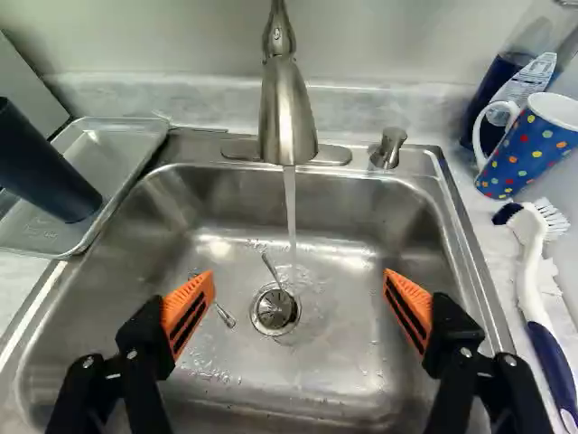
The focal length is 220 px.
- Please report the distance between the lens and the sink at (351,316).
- 46.1 cm
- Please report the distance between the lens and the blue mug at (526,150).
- 28.2 cm
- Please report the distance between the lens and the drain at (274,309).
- 48.0 cm
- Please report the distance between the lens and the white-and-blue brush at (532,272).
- 27.4 cm
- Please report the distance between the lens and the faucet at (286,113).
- 16.6 cm
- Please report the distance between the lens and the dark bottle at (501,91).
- 29.9 cm
